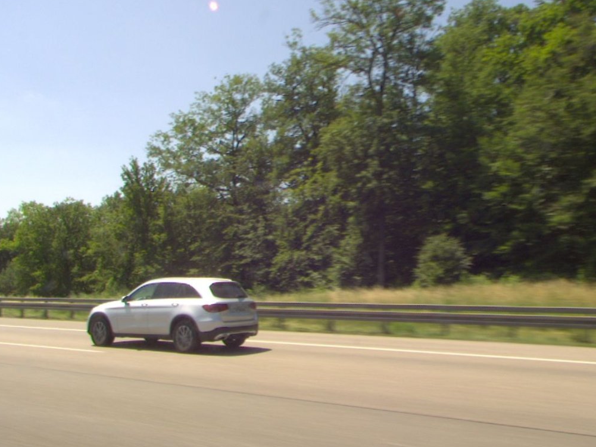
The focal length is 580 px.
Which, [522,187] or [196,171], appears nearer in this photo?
[522,187]

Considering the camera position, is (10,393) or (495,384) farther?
(495,384)

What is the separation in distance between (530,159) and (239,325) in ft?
87.0

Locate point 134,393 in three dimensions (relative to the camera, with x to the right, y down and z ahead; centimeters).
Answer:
(-232, 232, 817)

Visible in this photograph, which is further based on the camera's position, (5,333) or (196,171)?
(196,171)

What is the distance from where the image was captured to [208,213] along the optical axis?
61145mm

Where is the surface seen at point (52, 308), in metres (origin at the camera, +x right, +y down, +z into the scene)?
(-11.55, 3.84, 27.62)

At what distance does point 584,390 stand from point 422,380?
7.87 ft

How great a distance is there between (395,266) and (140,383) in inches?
1309

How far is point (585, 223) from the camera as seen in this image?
30192 mm

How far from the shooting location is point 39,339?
1661 centimetres

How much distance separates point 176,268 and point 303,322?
5040 cm

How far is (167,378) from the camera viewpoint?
9512 millimetres

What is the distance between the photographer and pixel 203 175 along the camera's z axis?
202 feet

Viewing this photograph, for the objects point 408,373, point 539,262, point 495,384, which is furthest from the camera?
point 539,262

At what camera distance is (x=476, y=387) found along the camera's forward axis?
28.4 feet

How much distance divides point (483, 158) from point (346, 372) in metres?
26.4

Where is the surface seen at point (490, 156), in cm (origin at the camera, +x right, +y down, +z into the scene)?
(1161, -387, 3538)

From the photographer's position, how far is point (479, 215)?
1398 inches

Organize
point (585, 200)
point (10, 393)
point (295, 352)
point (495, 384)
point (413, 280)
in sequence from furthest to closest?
point (413, 280) > point (585, 200) > point (295, 352) > point (495, 384) > point (10, 393)

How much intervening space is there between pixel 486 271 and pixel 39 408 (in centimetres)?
3255

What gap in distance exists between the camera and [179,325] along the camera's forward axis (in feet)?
42.8

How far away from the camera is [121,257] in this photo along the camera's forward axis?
74.5 meters
